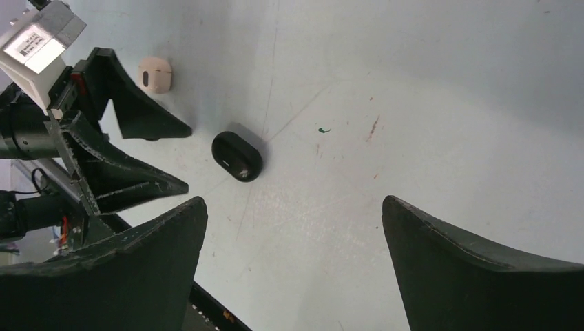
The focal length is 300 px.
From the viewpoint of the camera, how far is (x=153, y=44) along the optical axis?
39.8 centimetres

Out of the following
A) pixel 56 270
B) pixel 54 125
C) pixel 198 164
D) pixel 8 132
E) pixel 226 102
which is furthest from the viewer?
pixel 198 164

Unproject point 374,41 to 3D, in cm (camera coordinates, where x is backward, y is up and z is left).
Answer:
(-24.2, 10.2, -6.5)

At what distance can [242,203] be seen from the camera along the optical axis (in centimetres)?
33.8

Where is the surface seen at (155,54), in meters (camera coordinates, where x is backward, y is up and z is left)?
(-0.398, 0.150, 0.188)

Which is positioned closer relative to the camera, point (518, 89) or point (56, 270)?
point (56, 270)

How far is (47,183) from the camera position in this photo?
0.60 metres

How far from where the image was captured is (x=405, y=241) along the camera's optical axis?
0.382ft

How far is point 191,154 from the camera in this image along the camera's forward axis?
376 millimetres

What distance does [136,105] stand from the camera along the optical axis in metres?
0.32

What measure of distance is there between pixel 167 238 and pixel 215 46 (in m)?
0.29

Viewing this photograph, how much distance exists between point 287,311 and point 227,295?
9.0 cm

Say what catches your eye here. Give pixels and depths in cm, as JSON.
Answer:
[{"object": "case", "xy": [236, 156], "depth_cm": 30.4}]

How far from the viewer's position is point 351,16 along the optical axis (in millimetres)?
250

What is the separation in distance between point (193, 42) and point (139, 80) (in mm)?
91

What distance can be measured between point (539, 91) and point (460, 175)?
0.07 m

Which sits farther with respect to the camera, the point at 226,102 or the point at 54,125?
the point at 226,102

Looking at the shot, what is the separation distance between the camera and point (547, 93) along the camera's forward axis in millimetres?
187
